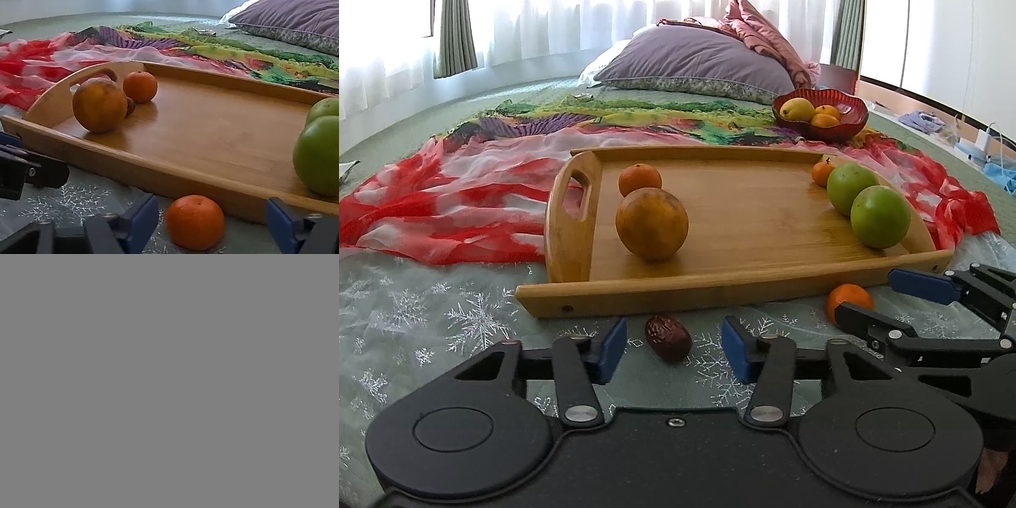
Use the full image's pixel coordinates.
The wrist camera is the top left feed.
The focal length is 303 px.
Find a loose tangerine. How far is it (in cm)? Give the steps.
Position in the image: (195, 222)
Edges: (167, 232), (223, 213)
Apparent span = sqrt((223 - 167)^2 + (232 - 213)^2) = 59 px
True span: about 3.4 cm
Depth = focal length * true span / apparent span = 303 * 3.4 / 59 = 17.5 cm
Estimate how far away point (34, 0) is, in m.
1.203
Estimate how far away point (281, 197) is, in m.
0.179
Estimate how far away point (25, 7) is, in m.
1.165
